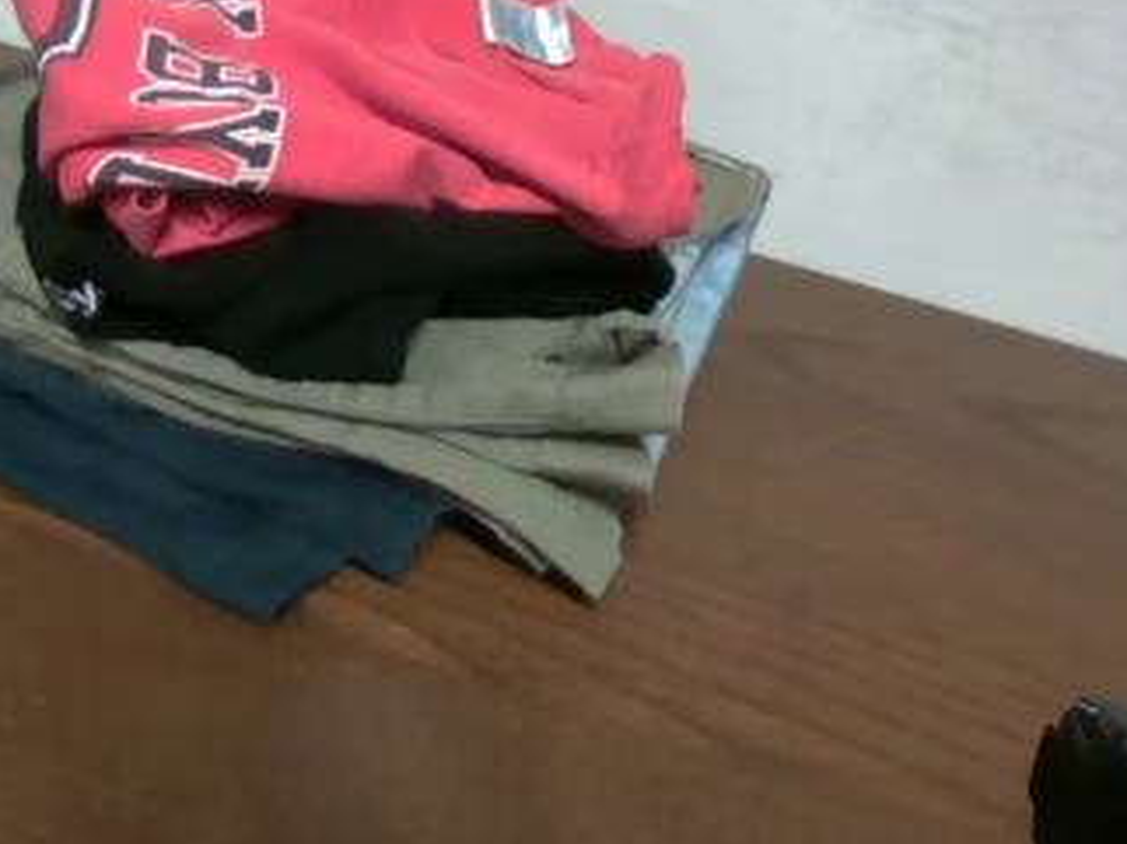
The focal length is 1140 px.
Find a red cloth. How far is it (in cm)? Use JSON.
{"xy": [271, 64], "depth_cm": 35.6}
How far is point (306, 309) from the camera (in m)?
0.34
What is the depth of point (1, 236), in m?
0.35
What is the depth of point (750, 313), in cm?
55.3
